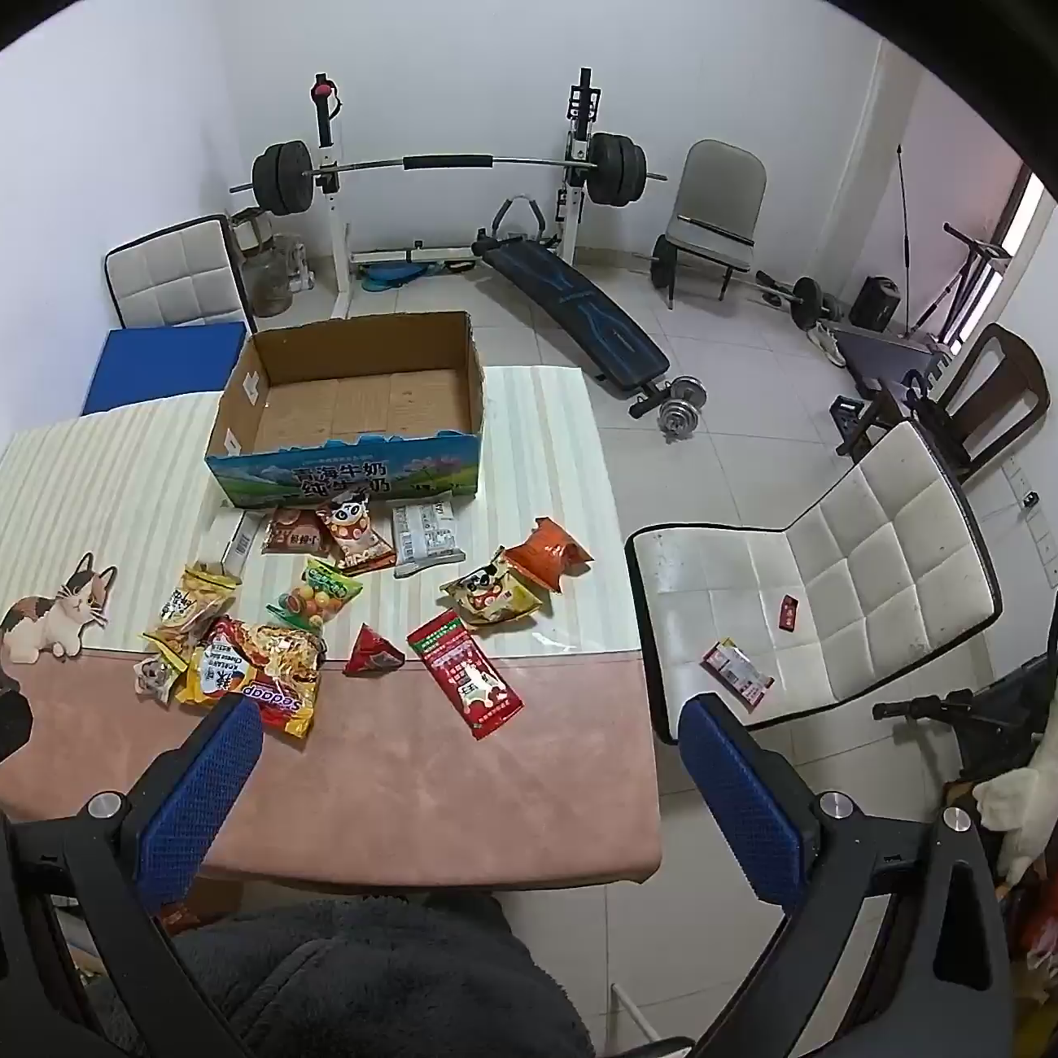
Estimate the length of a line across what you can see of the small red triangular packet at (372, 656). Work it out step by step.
True span ≈ 5.4 cm
Endpoints: (352, 648), (398, 667)
Apparent span = √((398 − 352)² + (667 − 648)²) = 50 px
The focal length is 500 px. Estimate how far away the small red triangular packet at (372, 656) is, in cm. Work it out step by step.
Distance = focal length × true span / apparent span = 500 × 5.4 / 50 = 54.0 cm
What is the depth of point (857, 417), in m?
1.734
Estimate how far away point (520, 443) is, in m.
0.696
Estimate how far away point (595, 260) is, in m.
2.272
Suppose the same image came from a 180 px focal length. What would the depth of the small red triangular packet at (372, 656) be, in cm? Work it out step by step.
Distance = focal length × true span / apparent span = 180 × 5.4 / 50 = 19.4 cm
